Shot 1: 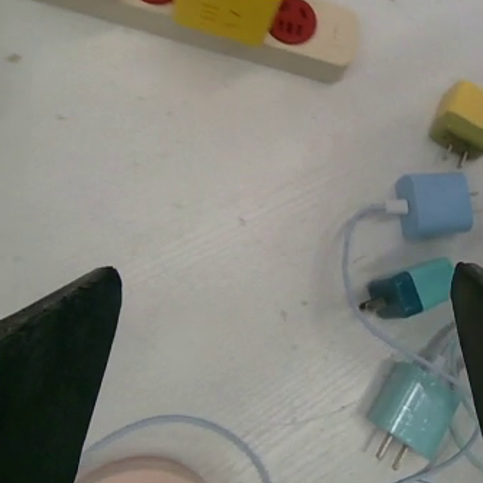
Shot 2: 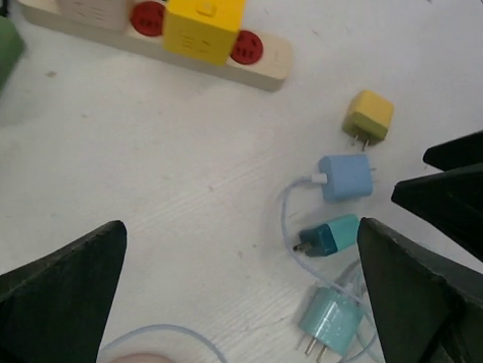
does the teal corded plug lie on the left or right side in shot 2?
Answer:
right
